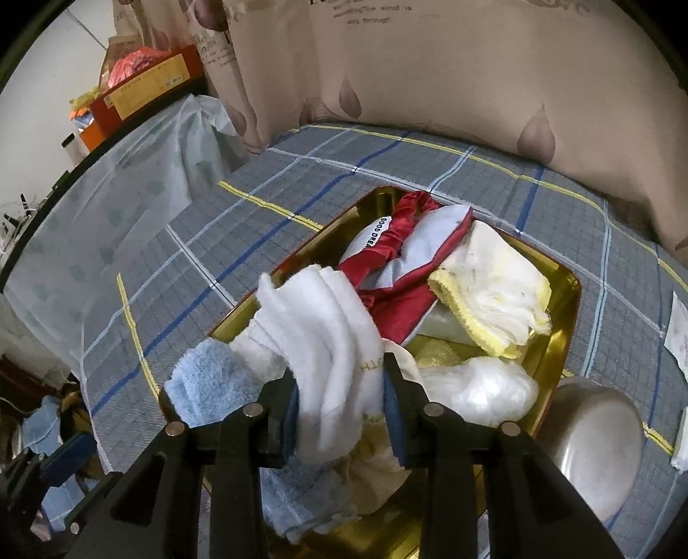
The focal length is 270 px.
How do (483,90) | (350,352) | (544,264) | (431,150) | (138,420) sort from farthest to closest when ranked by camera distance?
(431,150)
(483,90)
(138,420)
(544,264)
(350,352)

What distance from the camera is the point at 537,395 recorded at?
106 millimetres

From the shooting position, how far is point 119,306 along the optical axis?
257mm

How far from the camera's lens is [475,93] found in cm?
22.9

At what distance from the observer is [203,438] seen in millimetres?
66

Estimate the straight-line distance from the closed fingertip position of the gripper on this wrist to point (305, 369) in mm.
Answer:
39

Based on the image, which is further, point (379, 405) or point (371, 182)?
point (371, 182)

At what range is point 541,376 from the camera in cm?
11.5

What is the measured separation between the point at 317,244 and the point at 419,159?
217mm

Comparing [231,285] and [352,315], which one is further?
[231,285]

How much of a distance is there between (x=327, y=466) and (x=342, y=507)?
0.022m

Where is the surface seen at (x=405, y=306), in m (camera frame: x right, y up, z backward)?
(0.035, -0.008, -0.144)

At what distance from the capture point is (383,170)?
0.985 ft

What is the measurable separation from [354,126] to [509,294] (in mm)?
410

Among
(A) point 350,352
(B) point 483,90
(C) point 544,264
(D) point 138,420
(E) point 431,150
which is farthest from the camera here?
(E) point 431,150

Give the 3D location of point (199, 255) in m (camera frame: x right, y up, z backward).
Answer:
(-0.167, 0.043, -0.275)

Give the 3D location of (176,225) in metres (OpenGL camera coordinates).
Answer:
(-0.248, 0.099, -0.331)

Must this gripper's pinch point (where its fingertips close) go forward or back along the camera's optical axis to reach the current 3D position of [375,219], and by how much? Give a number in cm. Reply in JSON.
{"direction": "forward", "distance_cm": 8.2}

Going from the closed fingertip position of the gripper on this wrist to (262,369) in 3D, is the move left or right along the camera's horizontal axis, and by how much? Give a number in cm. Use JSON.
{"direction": "left", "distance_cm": 3.9}

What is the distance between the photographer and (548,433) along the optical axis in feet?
0.321

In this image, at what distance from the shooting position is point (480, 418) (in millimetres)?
109

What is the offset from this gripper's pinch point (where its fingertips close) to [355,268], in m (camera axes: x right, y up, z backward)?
(0.006, 0.049, -0.014)

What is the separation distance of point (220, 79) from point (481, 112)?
19.01 inches

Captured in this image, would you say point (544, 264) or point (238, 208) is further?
point (238, 208)

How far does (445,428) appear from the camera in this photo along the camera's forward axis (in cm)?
6.7

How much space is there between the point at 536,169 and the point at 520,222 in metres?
0.119

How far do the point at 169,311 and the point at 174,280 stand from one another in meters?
0.045
